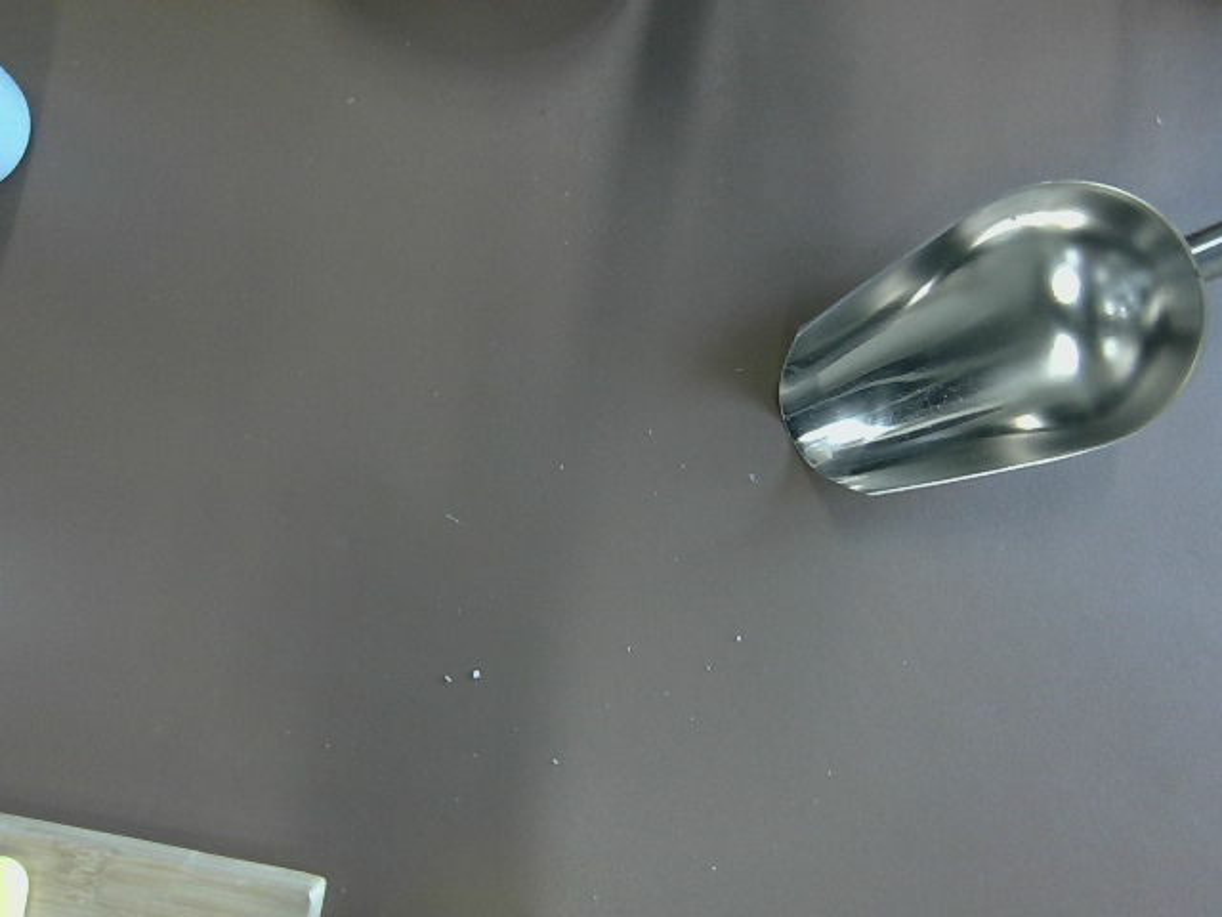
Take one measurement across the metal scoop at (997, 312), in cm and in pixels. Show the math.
Real size ~ 9.5 cm
Edge pixels: (961, 221), (1056, 458)
Apparent size = sqrt((1056 - 961)**2 + (458 - 221)**2) = 255 px
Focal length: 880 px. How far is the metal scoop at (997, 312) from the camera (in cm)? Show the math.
Depth = focal length * real size / apparent size = 880 * 9.5 / 255 = 32.8 cm
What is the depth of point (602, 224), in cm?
35.5
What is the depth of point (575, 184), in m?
0.357
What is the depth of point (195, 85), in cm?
35.8
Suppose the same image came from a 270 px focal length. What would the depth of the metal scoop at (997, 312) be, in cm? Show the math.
Depth = focal length * real size / apparent size = 270 * 9.5 / 255 = 10.1 cm
